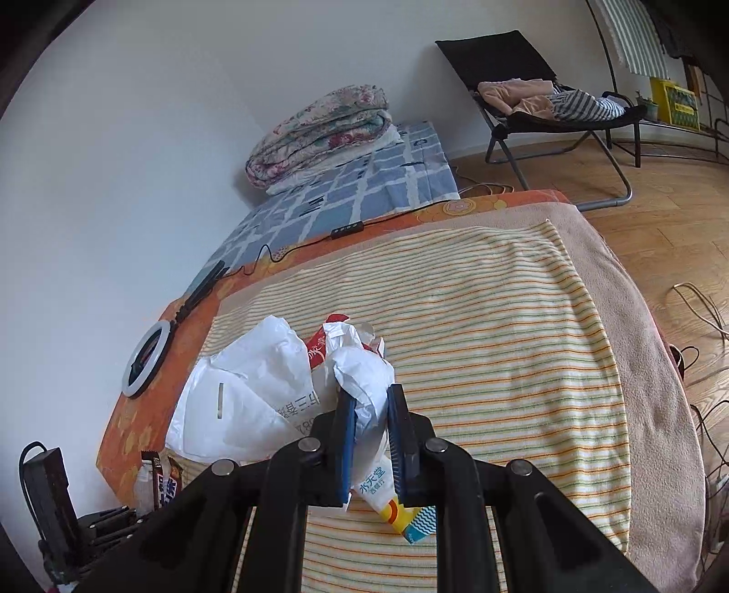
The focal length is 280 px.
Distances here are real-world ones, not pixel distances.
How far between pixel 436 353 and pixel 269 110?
1855mm

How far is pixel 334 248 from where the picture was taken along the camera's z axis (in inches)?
20.36

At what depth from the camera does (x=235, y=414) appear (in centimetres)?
11.8

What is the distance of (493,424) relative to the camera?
0.644 ft

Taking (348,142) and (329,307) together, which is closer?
(329,307)

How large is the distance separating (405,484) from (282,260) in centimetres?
57.4

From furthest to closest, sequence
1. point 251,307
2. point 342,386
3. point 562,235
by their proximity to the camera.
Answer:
point 251,307
point 562,235
point 342,386

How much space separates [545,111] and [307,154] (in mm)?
993

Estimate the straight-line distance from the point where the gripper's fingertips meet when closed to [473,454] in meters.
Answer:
0.12

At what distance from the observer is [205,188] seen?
1039mm

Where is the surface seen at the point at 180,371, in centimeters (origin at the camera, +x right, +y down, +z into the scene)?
(-38.5, 11.3, 47.7)

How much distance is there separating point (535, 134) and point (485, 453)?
1.76m

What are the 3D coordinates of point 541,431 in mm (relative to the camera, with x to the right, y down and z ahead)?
(136, 89, 175)

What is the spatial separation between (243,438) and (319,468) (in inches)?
2.55

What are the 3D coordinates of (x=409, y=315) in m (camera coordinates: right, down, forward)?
(0.047, -0.002, 0.306)

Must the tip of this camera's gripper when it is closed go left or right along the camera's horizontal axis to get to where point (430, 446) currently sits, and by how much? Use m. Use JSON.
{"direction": "right", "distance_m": 0.018}

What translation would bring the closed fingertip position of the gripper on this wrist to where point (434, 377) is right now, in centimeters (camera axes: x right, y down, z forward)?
(6.1, 1.9, 11.7)

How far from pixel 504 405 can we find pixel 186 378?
20.60 inches

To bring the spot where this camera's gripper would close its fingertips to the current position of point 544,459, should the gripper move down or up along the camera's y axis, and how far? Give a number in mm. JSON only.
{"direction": "down", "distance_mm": 68}

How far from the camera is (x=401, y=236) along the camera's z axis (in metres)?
0.41

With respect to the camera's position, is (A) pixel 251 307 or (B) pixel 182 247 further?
(B) pixel 182 247

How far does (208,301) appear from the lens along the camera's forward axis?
63.3cm

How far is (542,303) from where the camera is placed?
0.806 feet

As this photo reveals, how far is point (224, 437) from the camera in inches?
4.43

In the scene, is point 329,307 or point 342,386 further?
point 329,307

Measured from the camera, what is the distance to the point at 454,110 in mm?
1219

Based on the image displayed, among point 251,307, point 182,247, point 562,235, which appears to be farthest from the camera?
point 182,247
